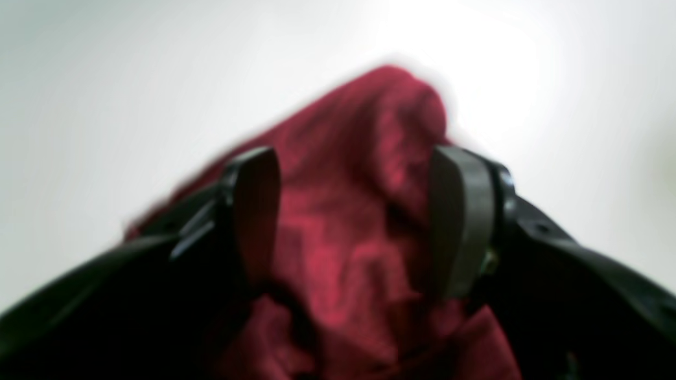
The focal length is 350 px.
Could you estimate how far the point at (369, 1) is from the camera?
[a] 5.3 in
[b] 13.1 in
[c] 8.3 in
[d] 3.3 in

c

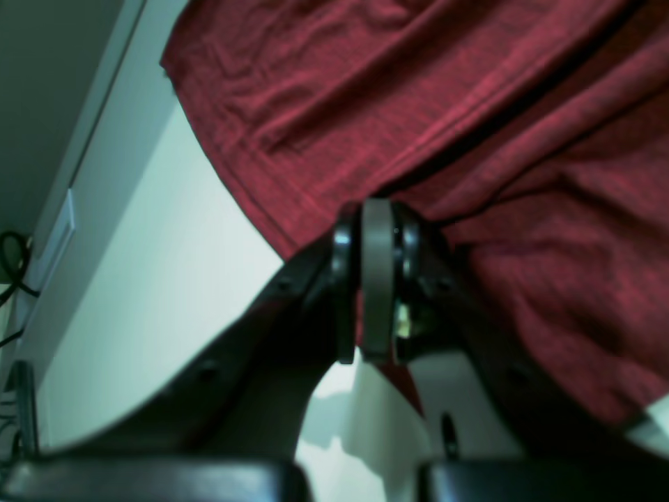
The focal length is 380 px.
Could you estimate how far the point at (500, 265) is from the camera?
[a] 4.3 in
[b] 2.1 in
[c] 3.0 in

a

